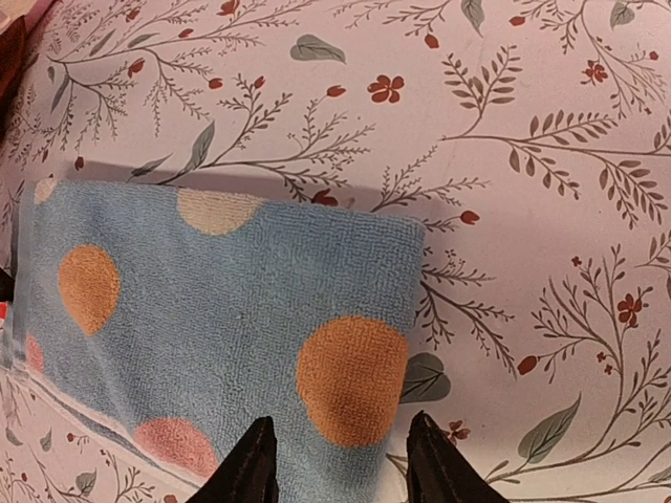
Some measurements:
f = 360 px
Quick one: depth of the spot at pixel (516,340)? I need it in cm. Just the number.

12

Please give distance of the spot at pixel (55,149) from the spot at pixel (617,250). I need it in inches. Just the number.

14

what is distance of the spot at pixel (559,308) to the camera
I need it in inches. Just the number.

5

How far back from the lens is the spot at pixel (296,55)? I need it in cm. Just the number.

16

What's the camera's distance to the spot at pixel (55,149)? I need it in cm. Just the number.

20

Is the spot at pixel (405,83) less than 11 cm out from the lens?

no

